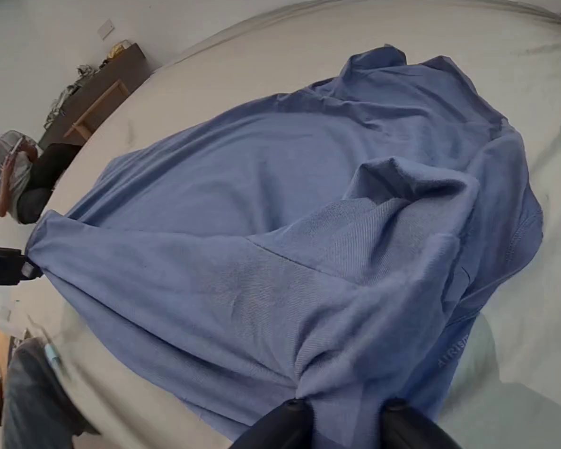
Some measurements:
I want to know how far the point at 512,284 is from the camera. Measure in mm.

124 mm

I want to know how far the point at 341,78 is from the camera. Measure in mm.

323 mm

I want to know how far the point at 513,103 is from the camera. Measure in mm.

214 mm

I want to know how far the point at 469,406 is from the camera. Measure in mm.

98 mm

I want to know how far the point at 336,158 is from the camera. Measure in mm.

261 mm

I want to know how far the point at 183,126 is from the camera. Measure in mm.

474 mm

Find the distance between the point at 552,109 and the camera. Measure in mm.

190 mm

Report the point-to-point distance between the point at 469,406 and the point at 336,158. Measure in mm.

238 mm

